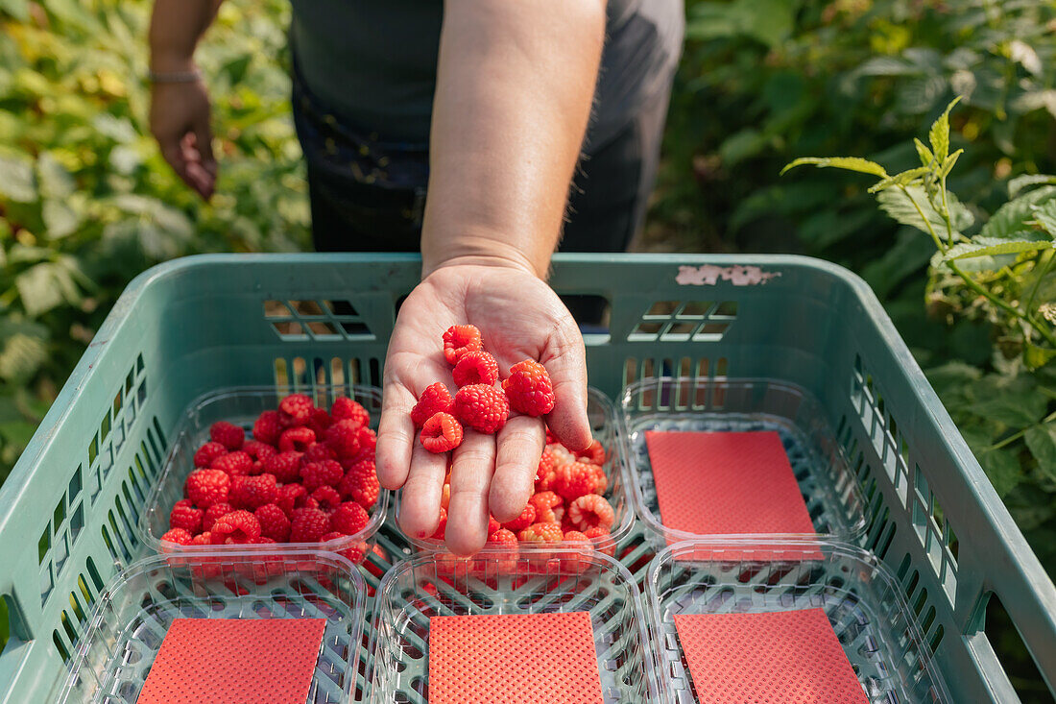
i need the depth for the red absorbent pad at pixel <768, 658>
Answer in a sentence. It's 65.6 cm away.
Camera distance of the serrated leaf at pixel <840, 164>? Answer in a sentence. It's 66.4 cm away.
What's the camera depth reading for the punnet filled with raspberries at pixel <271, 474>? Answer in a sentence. That's 74.1 cm.
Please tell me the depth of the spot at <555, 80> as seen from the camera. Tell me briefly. Maybe 71.1 cm.
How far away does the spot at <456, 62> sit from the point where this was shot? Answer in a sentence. The camera is 70.9 cm from the spot at <456, 62>.
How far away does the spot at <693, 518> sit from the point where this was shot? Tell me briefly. Approximately 73.4 cm.
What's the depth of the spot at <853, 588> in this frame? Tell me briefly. Roughly 69.5 cm from the viewpoint.
